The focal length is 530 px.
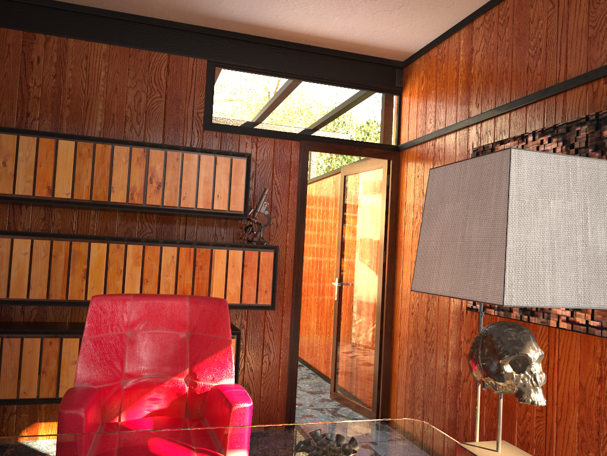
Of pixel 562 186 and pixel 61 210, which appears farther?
pixel 61 210

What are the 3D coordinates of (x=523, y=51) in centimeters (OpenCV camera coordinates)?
(108, -87, 258)

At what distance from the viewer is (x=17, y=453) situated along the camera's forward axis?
4.24 feet

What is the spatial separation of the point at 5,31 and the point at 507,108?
284cm

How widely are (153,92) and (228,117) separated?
19.3 inches

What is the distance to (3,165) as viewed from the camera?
274 cm

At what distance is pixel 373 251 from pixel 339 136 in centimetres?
89

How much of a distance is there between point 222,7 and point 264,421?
2.58 m

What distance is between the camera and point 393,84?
3.77 metres

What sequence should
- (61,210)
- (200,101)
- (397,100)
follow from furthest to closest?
(397,100), (200,101), (61,210)

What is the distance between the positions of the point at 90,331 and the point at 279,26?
2.21 metres

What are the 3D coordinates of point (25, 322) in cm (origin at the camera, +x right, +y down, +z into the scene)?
(-158, 54, 299)

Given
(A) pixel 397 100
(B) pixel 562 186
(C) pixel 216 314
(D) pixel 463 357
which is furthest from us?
(A) pixel 397 100

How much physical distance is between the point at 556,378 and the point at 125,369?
1.80 meters

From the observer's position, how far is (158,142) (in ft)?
10.8

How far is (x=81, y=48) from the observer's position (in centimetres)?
317

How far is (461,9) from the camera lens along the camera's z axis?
9.71 feet

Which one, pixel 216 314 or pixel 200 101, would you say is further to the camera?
pixel 200 101

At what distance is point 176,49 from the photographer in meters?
3.33

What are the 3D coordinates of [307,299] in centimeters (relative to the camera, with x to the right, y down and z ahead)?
(5, 76, 559)

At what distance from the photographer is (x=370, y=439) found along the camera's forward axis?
5.01 feet

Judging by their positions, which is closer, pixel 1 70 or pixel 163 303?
pixel 163 303

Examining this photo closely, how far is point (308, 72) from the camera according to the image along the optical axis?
3.58 meters
